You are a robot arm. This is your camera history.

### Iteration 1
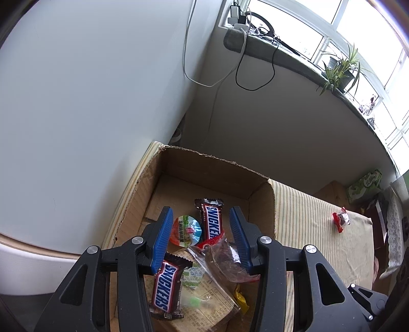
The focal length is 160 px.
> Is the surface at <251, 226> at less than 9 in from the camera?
Yes
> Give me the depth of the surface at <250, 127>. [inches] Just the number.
25
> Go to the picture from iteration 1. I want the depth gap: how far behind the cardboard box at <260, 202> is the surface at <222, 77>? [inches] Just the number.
11
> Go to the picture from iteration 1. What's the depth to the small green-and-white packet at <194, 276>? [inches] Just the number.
6

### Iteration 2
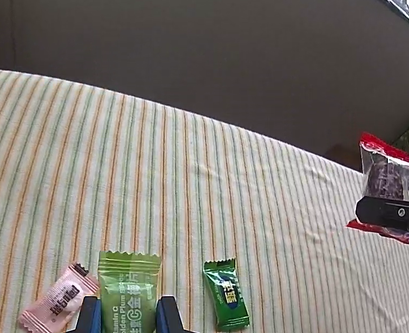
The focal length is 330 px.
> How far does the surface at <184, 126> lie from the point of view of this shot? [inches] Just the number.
11
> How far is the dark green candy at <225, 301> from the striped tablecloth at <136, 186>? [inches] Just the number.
4
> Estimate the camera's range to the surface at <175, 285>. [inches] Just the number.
8
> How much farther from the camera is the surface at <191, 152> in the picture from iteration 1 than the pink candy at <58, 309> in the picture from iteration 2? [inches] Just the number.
2
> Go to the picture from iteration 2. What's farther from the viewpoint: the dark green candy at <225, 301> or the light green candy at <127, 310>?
dark green candy
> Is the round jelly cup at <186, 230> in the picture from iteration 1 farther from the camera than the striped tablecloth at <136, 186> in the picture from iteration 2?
No
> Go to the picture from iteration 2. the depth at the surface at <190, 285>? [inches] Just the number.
8
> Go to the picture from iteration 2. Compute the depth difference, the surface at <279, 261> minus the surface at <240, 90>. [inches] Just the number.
-20
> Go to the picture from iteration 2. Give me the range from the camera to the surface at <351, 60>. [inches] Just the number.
28
